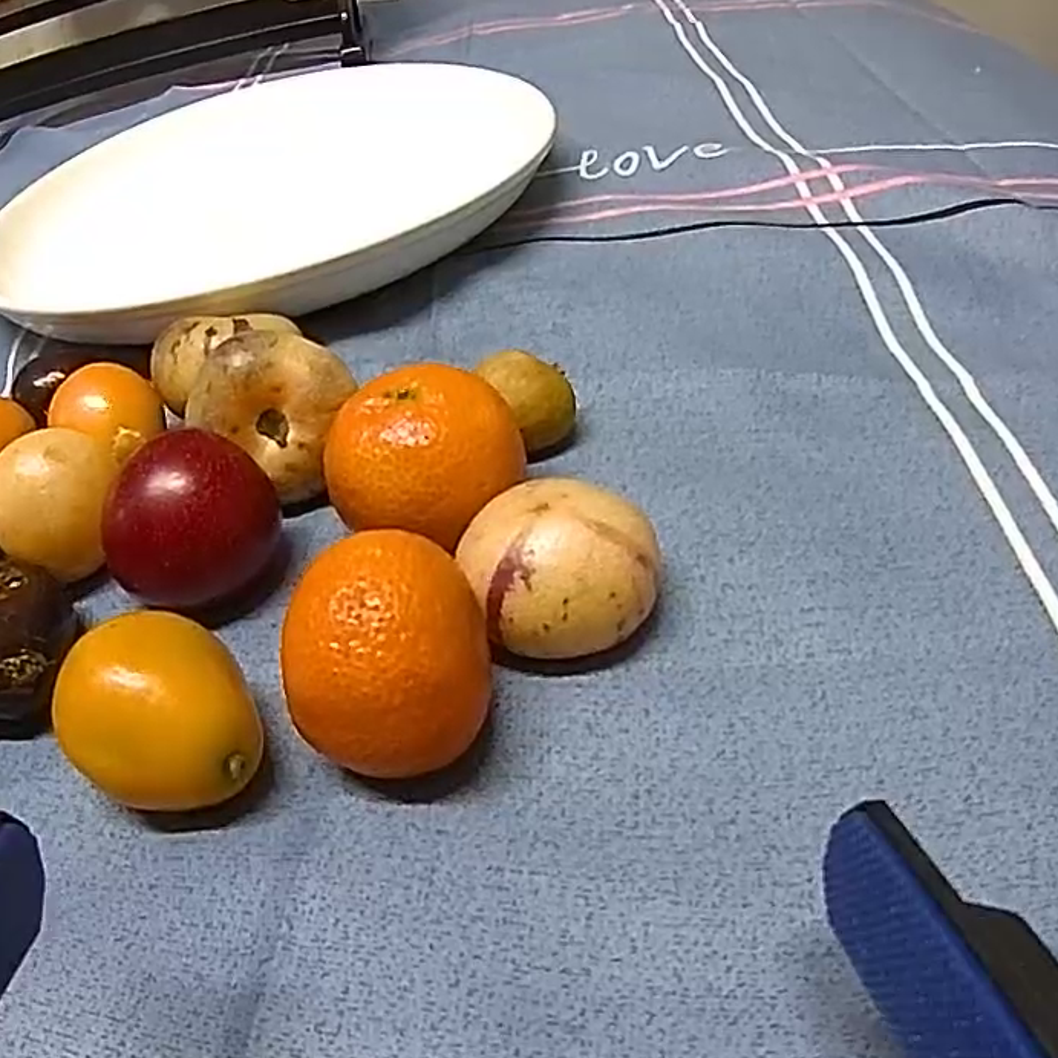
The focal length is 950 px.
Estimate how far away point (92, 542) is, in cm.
22.3
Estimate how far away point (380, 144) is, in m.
0.427
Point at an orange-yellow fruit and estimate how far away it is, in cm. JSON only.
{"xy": [386, 662], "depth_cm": 15.4}
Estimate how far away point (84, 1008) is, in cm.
13.8
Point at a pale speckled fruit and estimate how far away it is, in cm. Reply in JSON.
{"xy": [556, 559], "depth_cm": 17.7}
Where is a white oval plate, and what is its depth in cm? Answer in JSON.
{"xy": [300, 193], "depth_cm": 40.1}
